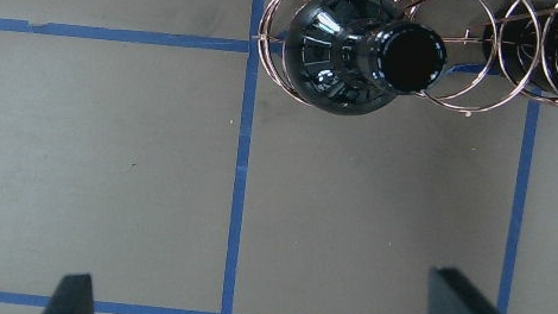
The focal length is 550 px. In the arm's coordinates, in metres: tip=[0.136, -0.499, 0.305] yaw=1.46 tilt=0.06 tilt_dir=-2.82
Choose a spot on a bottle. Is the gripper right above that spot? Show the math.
Bottle: at (354, 55)
Going straight down, the gripper lands at: (240, 134)
Error right in the image ~ 0.050 m
Error up in the image ~ 0.066 m
Image right, in the arm's axes = (cos(yaw), sin(yaw)) = (cos(1.46), sin(1.46)) = (0.111, 0.994)
Image up, in the arm's axes = (-sin(yaw), cos(yaw)) = (-0.994, 0.111)
Move = error right * image right + error up * image up = 0.050 * (0.111, 0.994) + 0.066 * (-0.994, 0.111) = (-0.060, 0.057) m
New position = tip + move = (0.136, -0.499) + (-0.060, 0.057) = (0.076, -0.442) m
Distance to move = sqrt((-0.060)**2 + 0.057**2) = 0.083 m
Lined up (within 0.02 m)? 0.083 >= 0.02, so no
